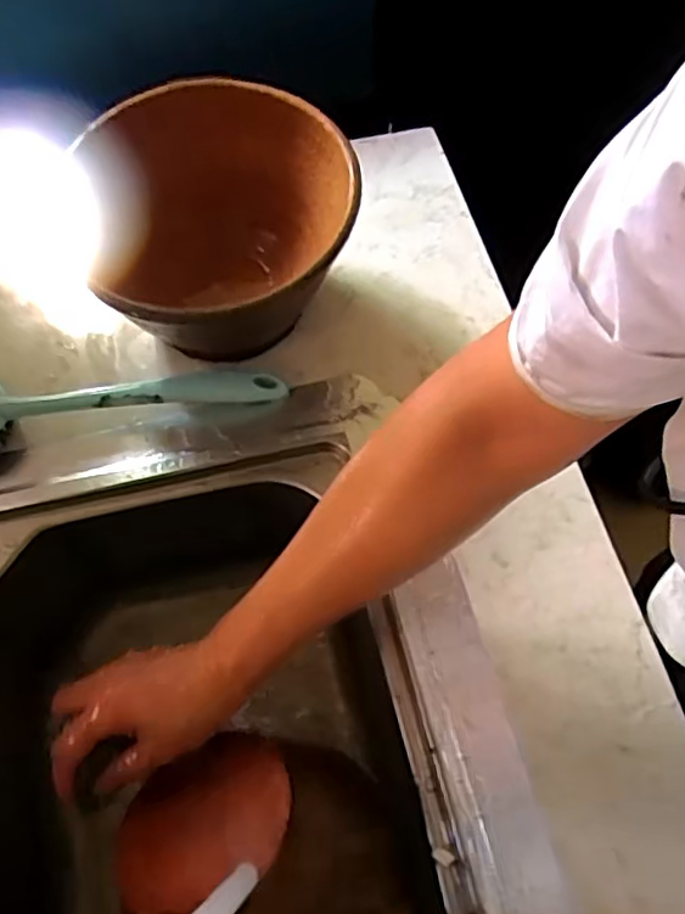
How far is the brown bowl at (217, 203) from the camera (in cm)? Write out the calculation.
Edges: (75, 156), (356, 156)
Actual size ≈ 21.3 cm
Size in the image = 356 - 75 = 281 px
Focal length ≈ 700 px
Depth = focal length · actual size / size in the image = 700 · 21.3 / 281 = 53.1 cm
